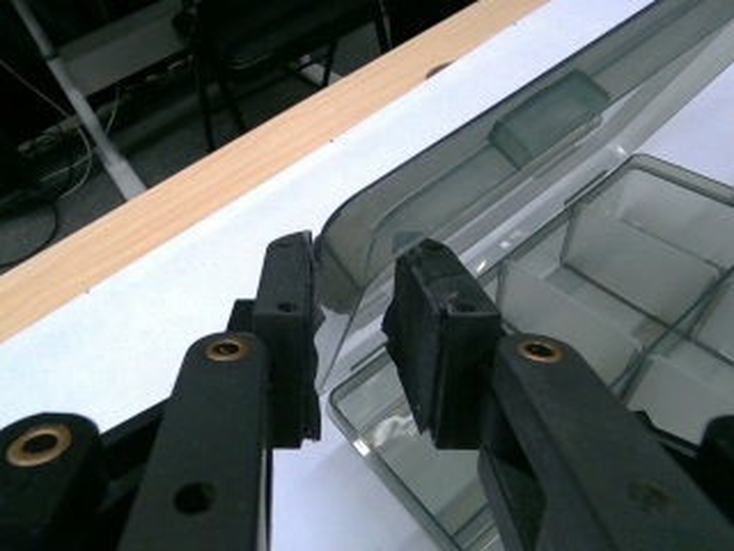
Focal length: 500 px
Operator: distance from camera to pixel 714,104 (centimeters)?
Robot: 33.6 cm
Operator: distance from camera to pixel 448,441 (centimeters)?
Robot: 8.8 cm
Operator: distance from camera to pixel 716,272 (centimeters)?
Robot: 20.3 cm
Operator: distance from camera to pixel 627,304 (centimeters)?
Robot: 24.7 cm
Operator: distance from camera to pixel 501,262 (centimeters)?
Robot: 22.0 cm
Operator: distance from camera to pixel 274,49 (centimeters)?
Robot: 102.7 cm
